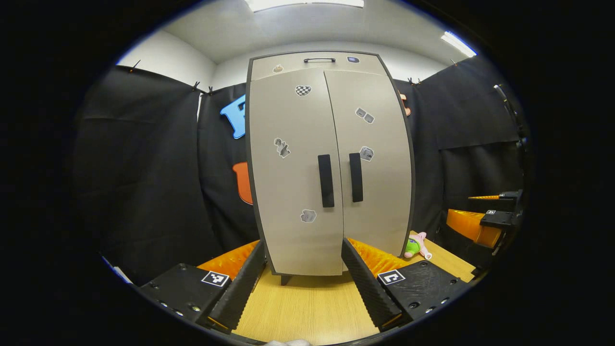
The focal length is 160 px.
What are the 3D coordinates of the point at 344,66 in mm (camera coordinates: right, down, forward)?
(125, -412, 381)

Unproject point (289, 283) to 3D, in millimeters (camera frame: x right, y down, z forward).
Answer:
(-81, 576, 544)

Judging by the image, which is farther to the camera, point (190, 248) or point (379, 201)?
point (190, 248)

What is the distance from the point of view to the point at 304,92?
37.9 centimetres

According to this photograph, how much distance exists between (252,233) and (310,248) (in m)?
0.661

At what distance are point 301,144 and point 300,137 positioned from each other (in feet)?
0.074

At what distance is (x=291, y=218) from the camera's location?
0.402 meters

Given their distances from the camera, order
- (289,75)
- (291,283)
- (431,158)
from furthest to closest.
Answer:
(431,158) → (291,283) → (289,75)

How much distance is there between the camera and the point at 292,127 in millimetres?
390

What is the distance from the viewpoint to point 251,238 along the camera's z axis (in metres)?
0.914

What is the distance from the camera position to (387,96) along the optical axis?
0.382 m

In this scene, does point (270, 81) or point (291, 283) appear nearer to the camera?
point (270, 81)

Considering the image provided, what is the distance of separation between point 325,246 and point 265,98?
520 millimetres

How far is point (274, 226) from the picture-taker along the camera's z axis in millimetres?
406

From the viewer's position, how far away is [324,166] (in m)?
0.390

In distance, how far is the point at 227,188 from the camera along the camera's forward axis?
876mm

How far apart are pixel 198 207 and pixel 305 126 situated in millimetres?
830

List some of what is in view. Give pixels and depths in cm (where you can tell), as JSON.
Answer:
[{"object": "light wood tabletop", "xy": [307, 307]}, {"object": "black bar handle", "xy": [325, 180], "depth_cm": 39.1}, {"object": "tall beige two-door shoe cabinet", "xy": [331, 163], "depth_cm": 39.1}]
